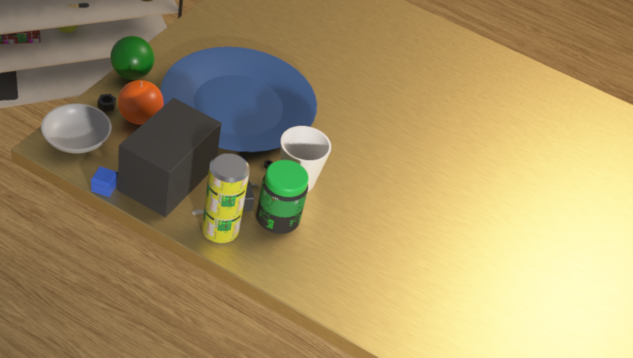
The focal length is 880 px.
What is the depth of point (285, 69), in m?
1.500
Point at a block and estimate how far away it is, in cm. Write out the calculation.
Location: (104, 181)
Opposite edges: (92, 177), (116, 185)
Size in pixels = √((116 - 92)² + (185 - 177)²) = 25 px
True size ≈ 3.4 cm
Depth = focal length · true size / size in pixels = 880 · 3.4 / 25 = 119.7 cm
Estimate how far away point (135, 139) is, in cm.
121.8
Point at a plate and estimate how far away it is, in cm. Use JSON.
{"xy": [242, 95], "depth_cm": 145.8}
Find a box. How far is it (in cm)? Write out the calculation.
Location: (167, 156)
Opposite edges: (139, 202), (192, 107)
Size in pixels = √((192 - 139)² + (202 - 107)²) = 109 px
True size ≈ 15.7 cm
Depth = focal length · true size / size in pixels = 880 · 15.7 / 109 = 126.8 cm
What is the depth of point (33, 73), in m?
2.653
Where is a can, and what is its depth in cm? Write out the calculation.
Location: (225, 198)
Opposite edges: (206, 196), (243, 200)
Size in pixels = √((243 - 206)² + (200 - 196)²) = 37 px
True size ≈ 5.0 cm
Depth = focal length · true size / size in pixels = 880 · 5.0 / 37 = 118.9 cm
